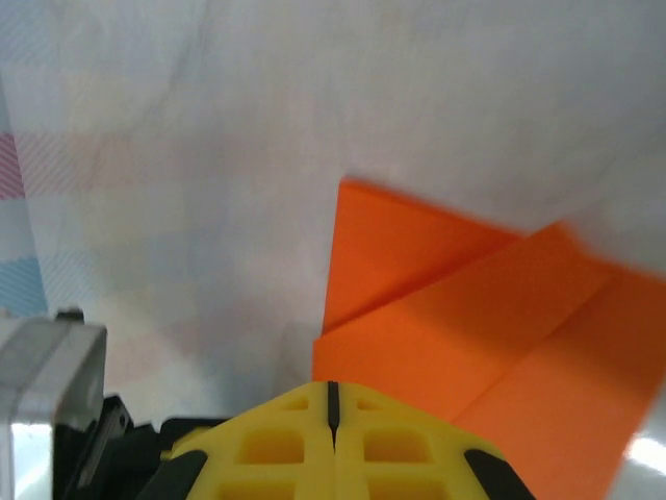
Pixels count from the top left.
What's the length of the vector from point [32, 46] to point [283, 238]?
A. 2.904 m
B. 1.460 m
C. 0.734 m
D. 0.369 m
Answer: D. 0.369 m
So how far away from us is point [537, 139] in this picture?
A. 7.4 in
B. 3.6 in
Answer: B. 3.6 in
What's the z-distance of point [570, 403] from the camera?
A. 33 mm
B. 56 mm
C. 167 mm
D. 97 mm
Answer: D. 97 mm
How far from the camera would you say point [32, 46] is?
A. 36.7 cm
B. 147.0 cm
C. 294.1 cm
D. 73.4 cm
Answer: A. 36.7 cm
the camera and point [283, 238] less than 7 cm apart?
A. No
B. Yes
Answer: A. No
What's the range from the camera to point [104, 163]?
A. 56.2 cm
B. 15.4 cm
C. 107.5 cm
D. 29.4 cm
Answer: D. 29.4 cm
